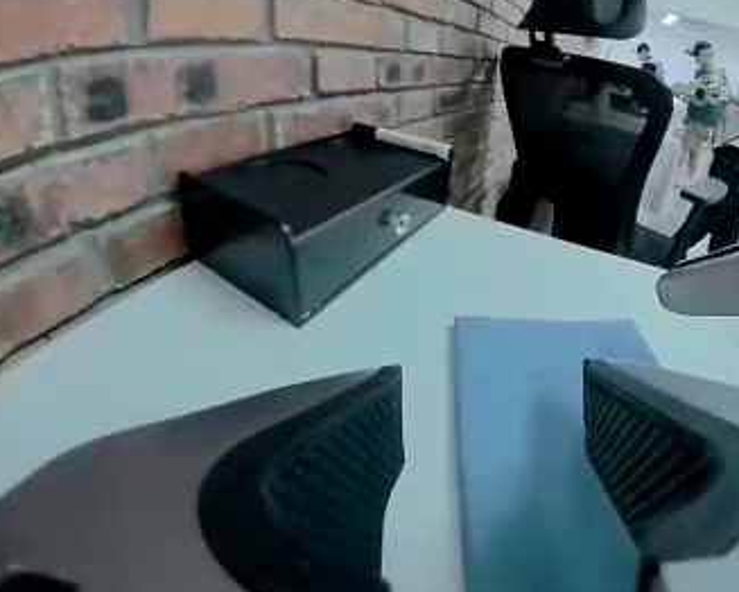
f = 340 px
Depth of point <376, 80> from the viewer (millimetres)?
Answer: 418 millimetres.
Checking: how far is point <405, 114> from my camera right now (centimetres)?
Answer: 50.9 centimetres.
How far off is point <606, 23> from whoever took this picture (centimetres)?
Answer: 37.1 centimetres.
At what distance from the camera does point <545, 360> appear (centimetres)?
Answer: 22.5 centimetres.
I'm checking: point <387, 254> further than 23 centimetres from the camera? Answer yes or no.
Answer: Yes.
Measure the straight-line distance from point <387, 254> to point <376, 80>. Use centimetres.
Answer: 26.9 centimetres.
